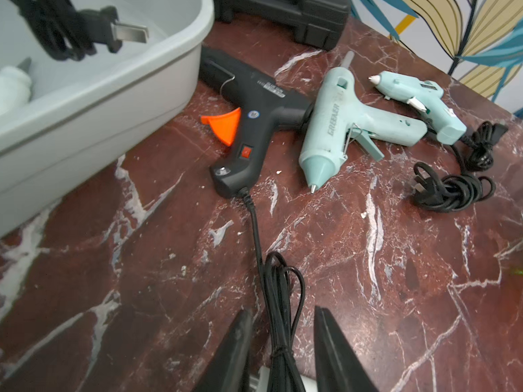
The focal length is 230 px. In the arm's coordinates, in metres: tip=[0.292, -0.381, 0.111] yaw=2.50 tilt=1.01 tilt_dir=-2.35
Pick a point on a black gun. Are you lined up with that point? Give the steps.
Black gun: at (260, 118)
Going straight down, the gripper lands at: (255, 322)
Offset right in the picture ~ -0.009 m, after correcting for the viewing angle (in raw pixels, the point is right of the landing spot)
Offset up in the picture ~ 0.169 m
Picture right, in the arm's axes = (cos(yaw), sin(yaw)) = (cos(2.50), sin(2.50)) = (-0.801, 0.598)
Picture up, in the arm's axes = (-sin(yaw), cos(yaw)) = (-0.598, -0.801)
Move = offset right * picture right + offset up * picture up = -0.009 * (-0.801, 0.598) + 0.169 * (-0.598, -0.801) = (-0.094, -0.141) m
Target = tip + move = (0.292, -0.381) + (-0.094, -0.141) = (0.198, -0.522) m
Length of the move = sqrt((-0.094)**2 + (-0.141)**2) = 0.169 m
Lined up (within 0.02 m)? 0.169 >= 0.02, so no
